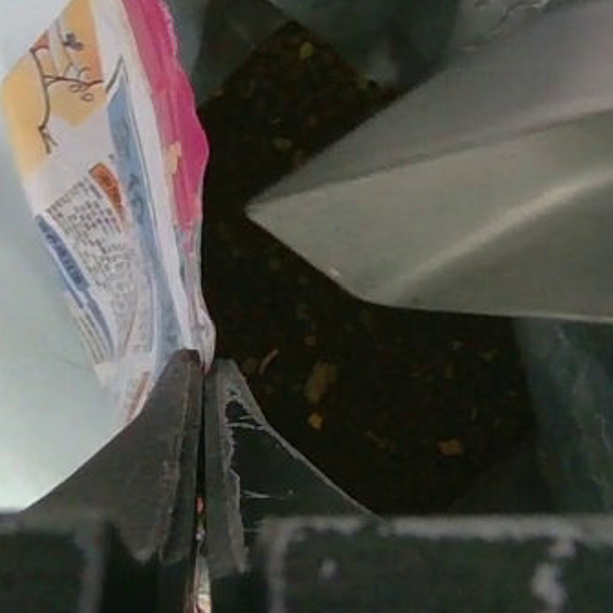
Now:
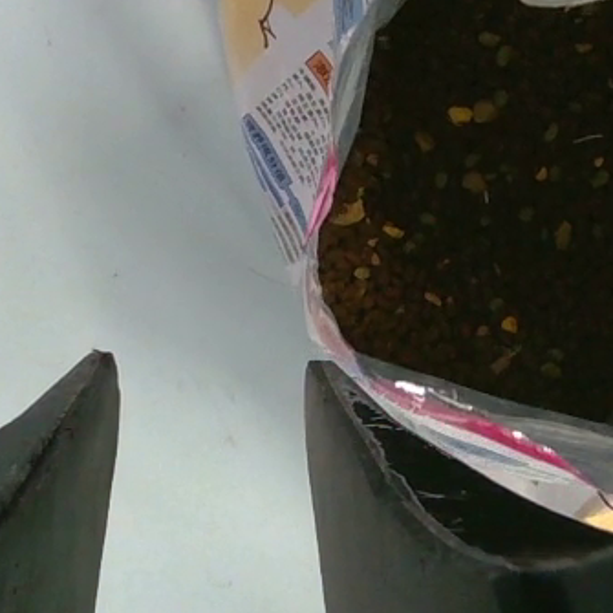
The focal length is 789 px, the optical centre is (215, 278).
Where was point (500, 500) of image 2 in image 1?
on the gripper
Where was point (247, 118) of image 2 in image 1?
[39, 218]
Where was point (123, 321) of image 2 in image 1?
out of view
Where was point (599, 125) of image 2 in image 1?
hidden
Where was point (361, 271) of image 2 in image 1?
hidden
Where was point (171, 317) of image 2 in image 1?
out of view
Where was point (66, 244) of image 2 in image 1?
out of view
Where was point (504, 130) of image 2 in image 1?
hidden
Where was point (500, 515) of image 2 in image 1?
on the gripper
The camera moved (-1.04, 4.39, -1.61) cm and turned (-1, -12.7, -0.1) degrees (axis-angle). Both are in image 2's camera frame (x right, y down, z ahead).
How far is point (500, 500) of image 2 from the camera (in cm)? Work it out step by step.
In image 1: it moves with the camera, so can't triangulate
Depth ≈ 8.1 cm
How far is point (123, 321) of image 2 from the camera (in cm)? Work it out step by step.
In image 1: out of view, so can't triangulate
Depth ≈ 52.2 cm
